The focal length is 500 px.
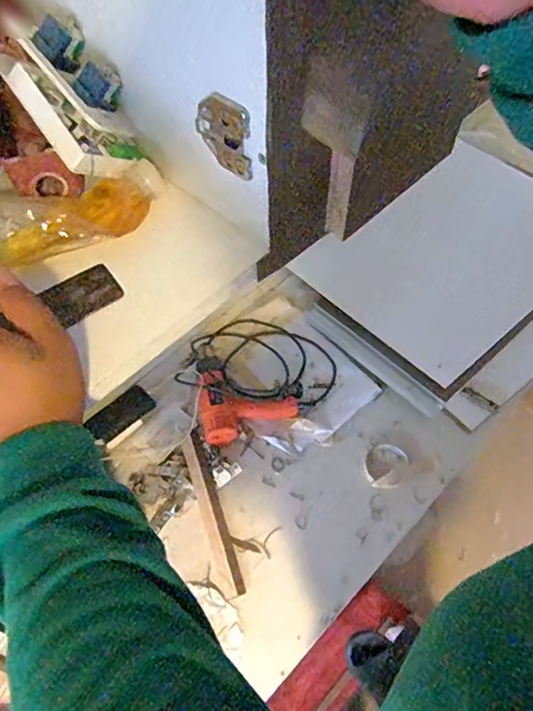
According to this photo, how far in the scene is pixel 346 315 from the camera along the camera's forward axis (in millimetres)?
1090

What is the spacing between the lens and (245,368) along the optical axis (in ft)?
3.392

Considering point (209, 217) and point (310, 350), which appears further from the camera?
point (310, 350)

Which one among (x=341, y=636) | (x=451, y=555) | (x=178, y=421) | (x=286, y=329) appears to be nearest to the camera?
(x=178, y=421)

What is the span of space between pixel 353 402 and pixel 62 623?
840mm

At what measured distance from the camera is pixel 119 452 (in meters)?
0.922

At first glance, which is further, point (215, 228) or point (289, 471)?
point (289, 471)

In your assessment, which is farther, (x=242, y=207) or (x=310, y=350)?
(x=310, y=350)

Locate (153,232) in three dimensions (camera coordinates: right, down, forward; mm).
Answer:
(-97, -105, 429)

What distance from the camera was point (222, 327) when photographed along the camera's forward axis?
109.9 centimetres

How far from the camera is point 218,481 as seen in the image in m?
0.912

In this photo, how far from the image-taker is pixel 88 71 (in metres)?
0.390

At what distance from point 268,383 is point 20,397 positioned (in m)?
0.757

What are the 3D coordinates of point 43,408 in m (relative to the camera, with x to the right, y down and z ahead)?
(-0.126, 0.030, 0.278)

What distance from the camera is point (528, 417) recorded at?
6.673ft

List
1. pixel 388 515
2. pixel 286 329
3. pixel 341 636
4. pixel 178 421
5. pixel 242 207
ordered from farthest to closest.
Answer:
pixel 341 636, pixel 286 329, pixel 178 421, pixel 388 515, pixel 242 207

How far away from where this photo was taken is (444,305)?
0.968 metres

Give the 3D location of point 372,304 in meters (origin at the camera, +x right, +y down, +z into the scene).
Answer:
(0.213, -0.103, 1.013)

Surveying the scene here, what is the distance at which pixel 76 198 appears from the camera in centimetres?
41.7

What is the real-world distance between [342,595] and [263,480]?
23.7 cm

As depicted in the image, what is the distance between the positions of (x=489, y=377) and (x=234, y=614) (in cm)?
130.3

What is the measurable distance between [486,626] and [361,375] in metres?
0.747

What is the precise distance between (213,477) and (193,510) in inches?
2.70
